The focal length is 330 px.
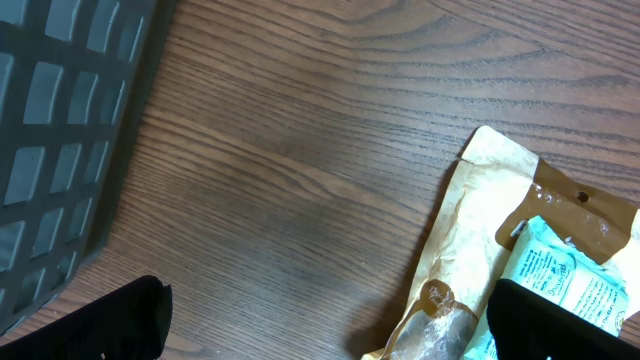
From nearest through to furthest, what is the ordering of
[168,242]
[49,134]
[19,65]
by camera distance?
[19,65] < [49,134] < [168,242]

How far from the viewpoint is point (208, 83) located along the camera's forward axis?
0.223 m

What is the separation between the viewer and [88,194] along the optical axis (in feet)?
0.613

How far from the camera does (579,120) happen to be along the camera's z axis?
20.4cm

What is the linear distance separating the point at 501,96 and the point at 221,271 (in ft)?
0.748

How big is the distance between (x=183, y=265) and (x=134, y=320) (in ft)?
0.578

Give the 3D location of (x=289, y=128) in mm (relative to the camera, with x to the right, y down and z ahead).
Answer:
(-22, -36, 222)

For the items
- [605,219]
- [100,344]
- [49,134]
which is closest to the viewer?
[100,344]

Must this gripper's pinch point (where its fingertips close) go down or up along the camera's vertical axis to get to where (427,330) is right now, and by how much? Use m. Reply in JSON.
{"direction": "down", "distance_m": 0.058}

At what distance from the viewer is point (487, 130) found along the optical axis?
0.684 feet

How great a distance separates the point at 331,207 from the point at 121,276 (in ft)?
0.567

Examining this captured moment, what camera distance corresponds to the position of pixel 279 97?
220mm

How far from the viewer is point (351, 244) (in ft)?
0.751

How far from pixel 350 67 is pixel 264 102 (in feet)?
0.204

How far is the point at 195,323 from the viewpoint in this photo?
0.818 feet

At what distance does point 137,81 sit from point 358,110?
0.470 ft

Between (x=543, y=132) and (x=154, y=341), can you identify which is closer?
(x=154, y=341)

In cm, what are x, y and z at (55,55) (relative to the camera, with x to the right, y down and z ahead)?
(-10.8, -5.1, 13.1)

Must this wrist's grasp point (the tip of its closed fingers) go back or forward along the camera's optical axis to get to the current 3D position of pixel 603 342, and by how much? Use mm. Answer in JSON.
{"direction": "back", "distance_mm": 36}

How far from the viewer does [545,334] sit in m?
0.070

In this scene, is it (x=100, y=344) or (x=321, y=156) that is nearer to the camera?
(x=100, y=344)

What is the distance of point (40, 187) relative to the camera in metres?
0.149

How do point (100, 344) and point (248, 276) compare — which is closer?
point (100, 344)

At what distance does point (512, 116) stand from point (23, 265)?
0.285 m

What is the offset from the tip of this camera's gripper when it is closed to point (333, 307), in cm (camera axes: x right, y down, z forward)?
(1.0, 5.8, 14.1)

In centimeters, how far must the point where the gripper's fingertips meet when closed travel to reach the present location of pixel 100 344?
5.3

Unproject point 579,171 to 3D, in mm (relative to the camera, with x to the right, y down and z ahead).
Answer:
(168, -6, 208)
